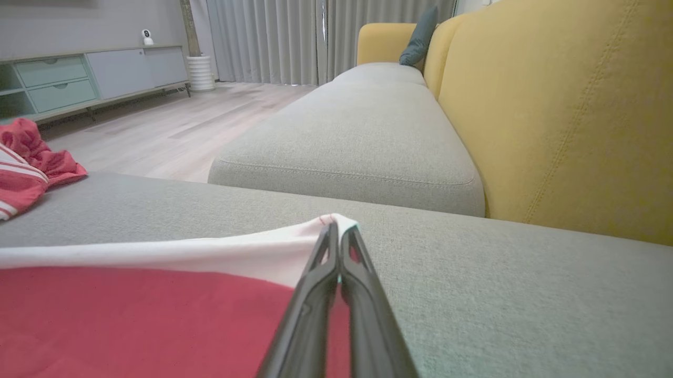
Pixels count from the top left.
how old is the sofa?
can't tell from the photo
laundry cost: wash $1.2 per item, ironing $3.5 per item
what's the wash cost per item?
$1.2 per item
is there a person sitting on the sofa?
No, nobody is sitting on it.
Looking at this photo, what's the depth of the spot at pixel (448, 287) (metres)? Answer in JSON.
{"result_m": 0.195}
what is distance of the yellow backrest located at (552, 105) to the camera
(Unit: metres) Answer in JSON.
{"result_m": 0.343}
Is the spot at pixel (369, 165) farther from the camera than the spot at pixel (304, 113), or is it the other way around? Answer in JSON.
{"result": "spot at pixel (304, 113)"}
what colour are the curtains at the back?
grey
